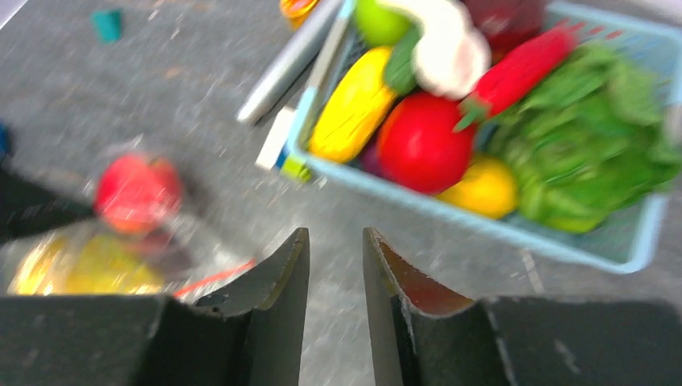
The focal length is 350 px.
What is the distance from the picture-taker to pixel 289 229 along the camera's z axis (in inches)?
14.76

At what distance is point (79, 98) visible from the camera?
44.7cm

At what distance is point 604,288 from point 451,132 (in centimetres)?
23.4

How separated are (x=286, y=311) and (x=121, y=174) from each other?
323mm

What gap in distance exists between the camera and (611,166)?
0.806 feet

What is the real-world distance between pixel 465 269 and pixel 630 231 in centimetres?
13.6

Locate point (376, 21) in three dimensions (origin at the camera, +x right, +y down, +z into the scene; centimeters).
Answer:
(3.2, -14.8, 29.6)

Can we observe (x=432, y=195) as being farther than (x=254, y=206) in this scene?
No

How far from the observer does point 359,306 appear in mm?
349

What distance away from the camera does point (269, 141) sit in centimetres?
36.6

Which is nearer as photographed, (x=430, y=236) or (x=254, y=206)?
(x=430, y=236)

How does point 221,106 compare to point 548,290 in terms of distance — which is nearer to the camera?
point 548,290

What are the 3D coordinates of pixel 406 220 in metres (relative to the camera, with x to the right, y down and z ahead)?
(0.070, 0.027, 0.362)

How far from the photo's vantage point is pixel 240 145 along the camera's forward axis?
404 millimetres

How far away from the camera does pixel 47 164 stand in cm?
43.0

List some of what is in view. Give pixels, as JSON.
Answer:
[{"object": "basket", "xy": [482, 219]}]

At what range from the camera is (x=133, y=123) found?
0.43 meters
